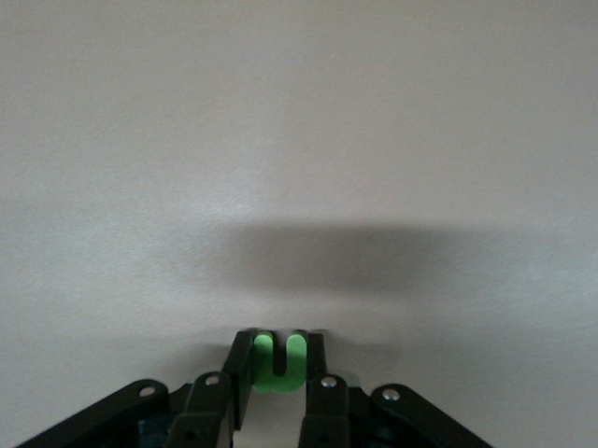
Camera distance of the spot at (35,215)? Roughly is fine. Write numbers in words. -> One hundred sixty-nine millimetres
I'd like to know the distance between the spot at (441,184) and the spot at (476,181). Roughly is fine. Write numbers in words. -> Eighteen millimetres
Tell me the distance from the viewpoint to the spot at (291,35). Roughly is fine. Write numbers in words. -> One hundred seventy-nine millimetres
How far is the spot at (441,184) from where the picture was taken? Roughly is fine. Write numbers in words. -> One hundred seventy-four millimetres
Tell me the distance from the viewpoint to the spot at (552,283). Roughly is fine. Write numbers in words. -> One hundred seventy millimetres
